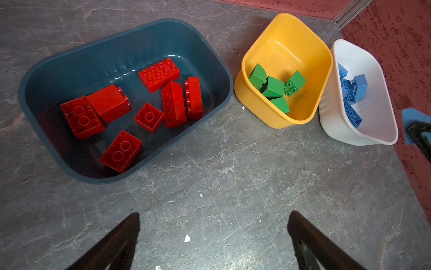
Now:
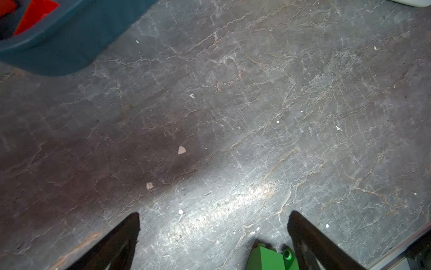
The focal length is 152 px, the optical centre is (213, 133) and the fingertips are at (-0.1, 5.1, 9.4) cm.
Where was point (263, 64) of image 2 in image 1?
[252, 175]
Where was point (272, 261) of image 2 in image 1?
out of view
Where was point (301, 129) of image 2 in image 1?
[277, 229]
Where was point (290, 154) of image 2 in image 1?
[268, 250]
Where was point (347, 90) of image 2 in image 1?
[311, 199]
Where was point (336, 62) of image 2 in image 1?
[302, 178]
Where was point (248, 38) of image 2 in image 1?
[243, 157]
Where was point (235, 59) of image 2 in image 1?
[233, 171]
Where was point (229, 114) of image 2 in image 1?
[225, 212]
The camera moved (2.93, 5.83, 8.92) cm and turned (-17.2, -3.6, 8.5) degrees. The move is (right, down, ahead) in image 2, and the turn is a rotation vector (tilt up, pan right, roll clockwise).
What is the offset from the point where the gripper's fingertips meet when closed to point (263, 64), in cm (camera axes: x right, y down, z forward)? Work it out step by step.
Same point in image 1: (252, 175)
Lens distortion: small, but non-square pixels can throw off triangulation
Estimated depth ~ 19.6 cm
Right of the camera ~ 6.4 cm
Down from the camera ~ -8.4 cm
Offset = (right, down, depth) - fingertips = (6.4, -8.4, 19.6) - (-0.1, 5.1, 9.4) = (6.5, -13.5, 10.2) cm
Between the fingers? no
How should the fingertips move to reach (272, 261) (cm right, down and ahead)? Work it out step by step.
Same point in image 1: out of view, so can't triangulate
Estimated depth ~ 16.6 cm
Right of the camera ~ 6.5 cm
Down from the camera ~ 13.1 cm
Offset = (right, down, depth) - fingertips = (6.5, 13.1, 16.6) - (-0.1, 5.1, 9.4) = (6.6, 8.0, 7.2) cm
Between the fingers? no
